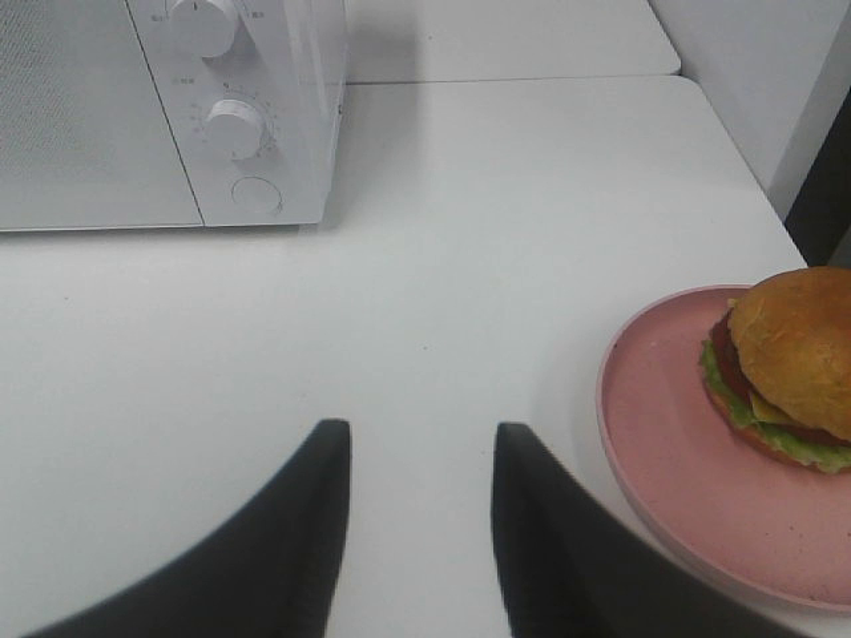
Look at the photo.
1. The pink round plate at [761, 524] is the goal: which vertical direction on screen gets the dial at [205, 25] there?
down
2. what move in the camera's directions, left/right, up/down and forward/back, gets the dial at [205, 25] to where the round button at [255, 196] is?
right: 0.3 centimeters / down: 7.6 centimeters / forward: 8.8 centimeters
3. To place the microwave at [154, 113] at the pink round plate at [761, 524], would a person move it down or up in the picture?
down
